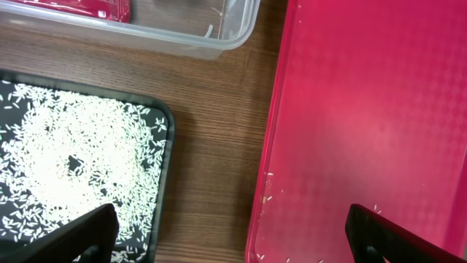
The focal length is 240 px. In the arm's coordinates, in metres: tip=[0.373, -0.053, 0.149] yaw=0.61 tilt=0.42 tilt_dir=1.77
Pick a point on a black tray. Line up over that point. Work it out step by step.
Black tray: at (13, 77)
Where the gripper would land: (206, 153)
Error right in the picture ≈ -0.173 m
Error up in the picture ≈ 0.072 m
Picture right, in the arm's axes = (cos(yaw), sin(yaw)) = (cos(0.61), sin(0.61)) = (0.820, 0.573)
Picture up, in the arm's axes = (-sin(yaw), cos(yaw)) = (-0.573, 0.820)
Move = error right * picture right + error up * picture up = -0.173 * (0.820, 0.573) + 0.072 * (-0.573, 0.820) = (-0.183, -0.040) m
Target = tip + move = (0.373, -0.053) + (-0.183, -0.040) = (0.190, -0.093) m
Length of the move = sqrt((-0.183)^2 + (-0.040)^2) = 0.187 m
Lined up before the move (within 0.02 m)? 0.187 >= 0.02, so no
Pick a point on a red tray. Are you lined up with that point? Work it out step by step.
Red tray: at (365, 139)
Where the gripper would land: (206, 153)
Error right in the picture ≈ 0.192 m
Error up in the picture ≈ 0.013 m
Picture right, in the arm's axes = (cos(yaw), sin(yaw)) = (cos(0.61), sin(0.61)) = (0.820, 0.573)
Picture up, in the arm's axes = (-sin(yaw), cos(yaw)) = (-0.573, 0.820)
Move = error right * picture right + error up * picture up = 0.192 * (0.820, 0.573) + 0.013 * (-0.573, 0.820) = (0.150, 0.121) m
Target = tip + move = (0.373, -0.053) + (0.150, 0.121) = (0.523, 0.068) m
Length of the move = sqrt(0.150^2 + 0.121^2) = 0.193 m
Lined up (within 0.02 m)? 0.193 >= 0.02, so no
